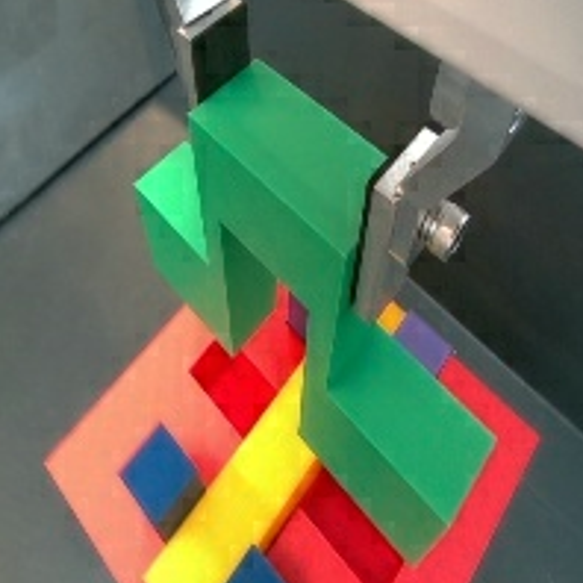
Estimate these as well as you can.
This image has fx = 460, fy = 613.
<question>Distance to the spot at pixel (72, 16) exceeds distance to the spot at pixel (469, 25) by how much? Measure in cm. Number only.</question>
<answer>39.2</answer>
<question>Hey, which is nearer the camera, the spot at pixel (560, 490) or the spot at pixel (98, 251)?</question>
<answer>spot at pixel (560, 490)</answer>
<question>which one closer to camera, the spot at pixel (560, 325) or the spot at pixel (101, 113)?</question>
<answer>spot at pixel (560, 325)</answer>
